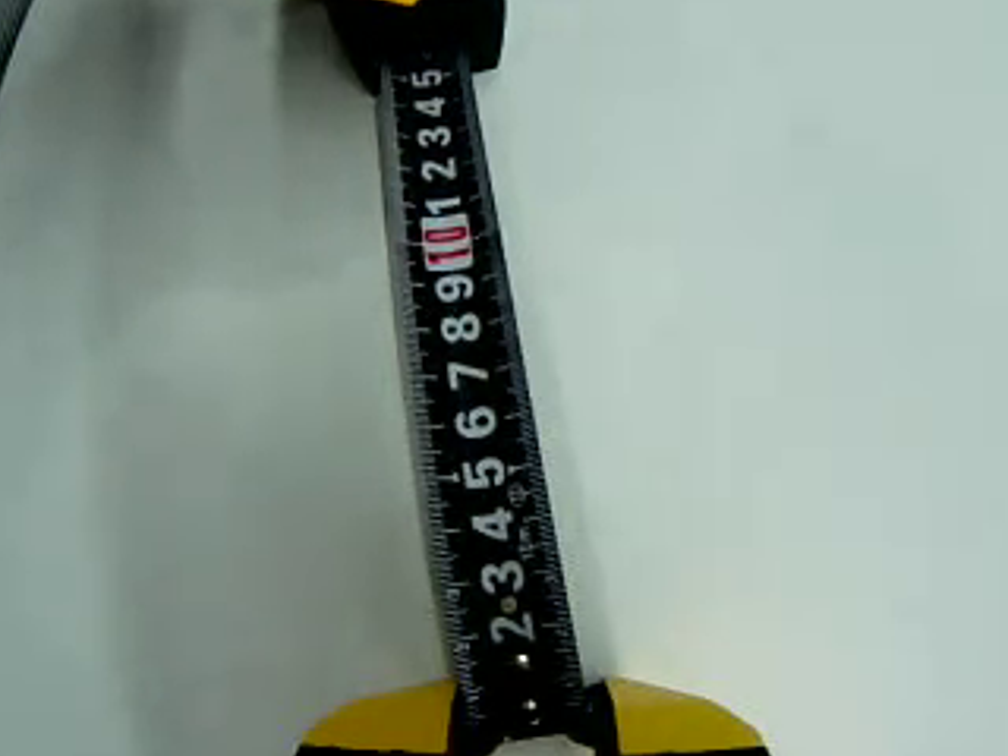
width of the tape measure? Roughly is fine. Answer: ~2 cm
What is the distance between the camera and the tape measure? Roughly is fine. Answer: ~12 cm
